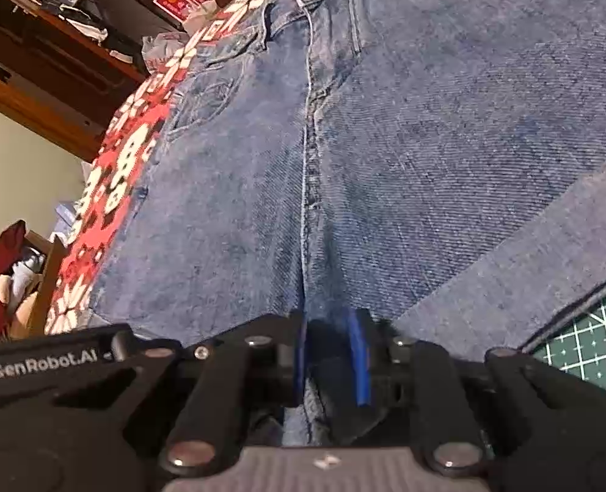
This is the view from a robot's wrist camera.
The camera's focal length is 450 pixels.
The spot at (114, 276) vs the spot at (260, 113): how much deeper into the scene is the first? The front-to-back separation from the spot at (260, 113) back to the spot at (114, 276) is 3.3in.
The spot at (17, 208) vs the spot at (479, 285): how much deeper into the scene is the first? The front-to-back separation from the spot at (479, 285) back to the spot at (17, 208) is 56.0in.
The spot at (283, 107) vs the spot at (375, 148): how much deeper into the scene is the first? The front-to-back separation from the spot at (375, 148) back to the spot at (283, 107) is 2.8in.
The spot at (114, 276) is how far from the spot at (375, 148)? The distance separating the spot at (375, 148) and the spot at (114, 276) is roughly 10.5in.
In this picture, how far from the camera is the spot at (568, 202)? The spot at (568, 202) is at a depth of 5.0in.
